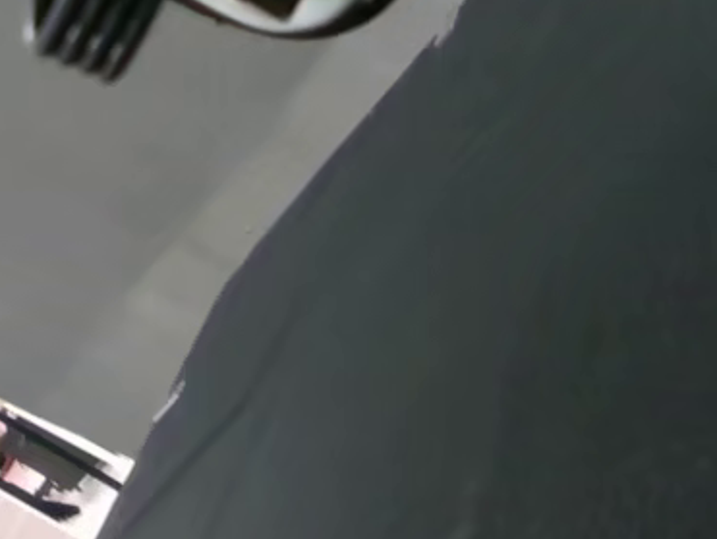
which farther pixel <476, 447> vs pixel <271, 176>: pixel <271, 176>
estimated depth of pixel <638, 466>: 25 centimeters
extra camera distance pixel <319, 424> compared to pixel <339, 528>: 10 centimeters
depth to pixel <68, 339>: 211 centimeters
